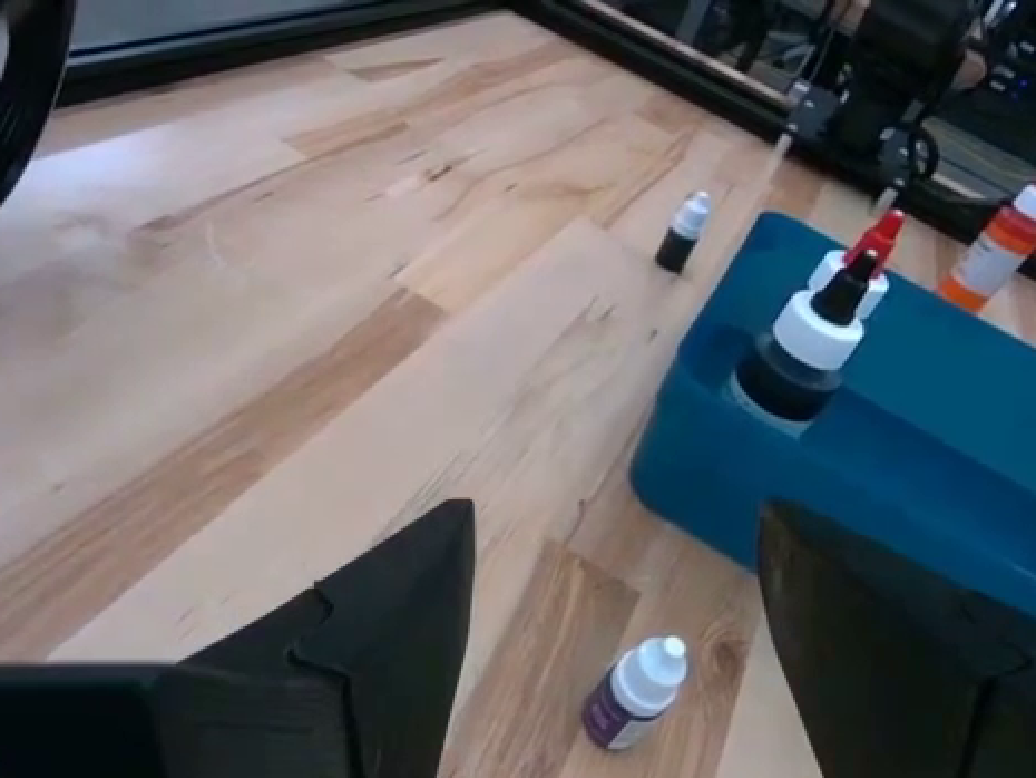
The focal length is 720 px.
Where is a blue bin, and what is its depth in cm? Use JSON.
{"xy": [974, 455], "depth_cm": 40.1}
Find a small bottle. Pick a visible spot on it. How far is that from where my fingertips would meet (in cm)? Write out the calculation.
Where the fingertips would meet: pixel (622, 534), depth ≈ 11.0 cm
Small bottle: pixel (636, 692), depth ≈ 19.8 cm
Forward = object depth - fingertip depth = 19.8 - 11.0 = 8.8 cm
Right of the fingertips ≈ 1.2 cm
Down from the fingertips ≈ 5.9 cm
Total distance = √(forward² + right² + down²) = √(8.8² + 1.2² + 5.9²) = 10.7 cm
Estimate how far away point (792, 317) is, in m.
0.246
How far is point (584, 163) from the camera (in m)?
0.517
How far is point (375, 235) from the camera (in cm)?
36.7
